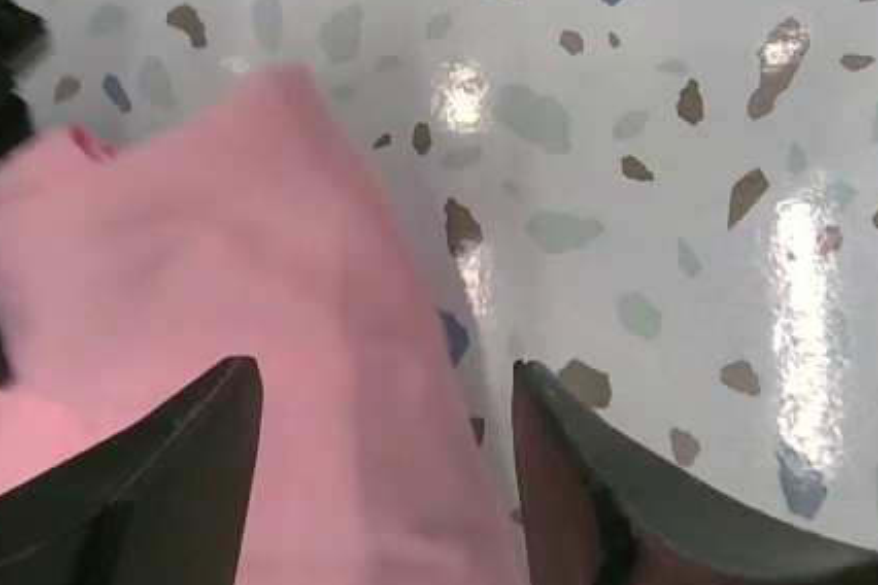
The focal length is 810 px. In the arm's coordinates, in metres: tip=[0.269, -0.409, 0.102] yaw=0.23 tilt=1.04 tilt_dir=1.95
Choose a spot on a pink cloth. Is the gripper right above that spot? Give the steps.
Pink cloth: pixel (242, 235)
Going straight down, the gripper lands at: (470, 382)
Offset right in the image ≈ -0.055 m
Offset up in the image ≈ 0.038 m
Image right, in the arm's axes = (cos(yaw), sin(yaw)) = (cos(0.23), sin(0.23)) = (0.974, 0.228)
Image up, in the arm's axes = (-sin(yaw), cos(yaw)) = (-0.228, 0.974)
Move = offset right × image right + offset up × image up = -0.055 × (0.974, 0.228) + 0.038 × (-0.228, 0.974) = (-0.062, 0.024) m
New position = tip + move = (0.269, -0.409) + (-0.062, 0.024) = (0.207, -0.385) m
Distance to move = √((-0.062)² + 0.024²) = 0.066 m
Lined up (within 0.02 m)? 0.066 ≥ 0.02, so no
